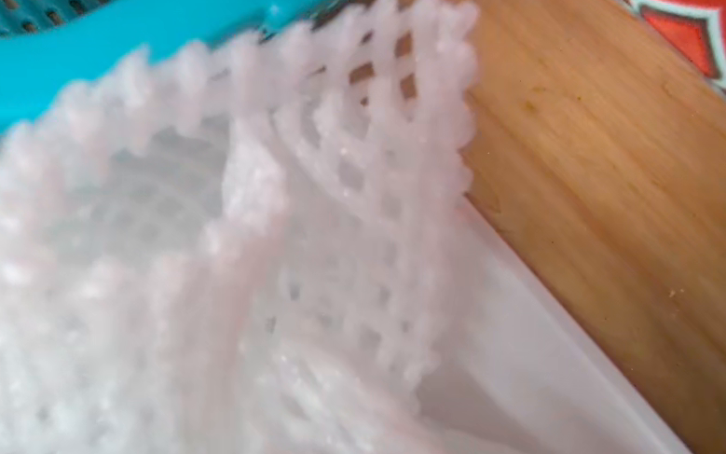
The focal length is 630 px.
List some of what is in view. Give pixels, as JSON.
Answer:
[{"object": "white foam net", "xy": [224, 258]}]

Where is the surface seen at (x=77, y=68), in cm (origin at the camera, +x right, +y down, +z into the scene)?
(-4.4, -2.3, 9.0)

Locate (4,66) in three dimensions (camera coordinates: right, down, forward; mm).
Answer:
(-52, -22, 83)

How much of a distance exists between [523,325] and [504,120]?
0.136 meters

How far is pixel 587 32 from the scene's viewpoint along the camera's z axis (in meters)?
0.312

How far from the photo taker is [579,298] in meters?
0.246

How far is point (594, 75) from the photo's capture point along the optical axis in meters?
0.302

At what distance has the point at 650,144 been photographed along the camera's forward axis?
11.70 inches

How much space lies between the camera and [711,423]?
0.246m

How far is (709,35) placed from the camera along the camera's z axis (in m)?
0.353

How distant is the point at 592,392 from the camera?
147mm

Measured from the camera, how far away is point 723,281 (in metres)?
0.279
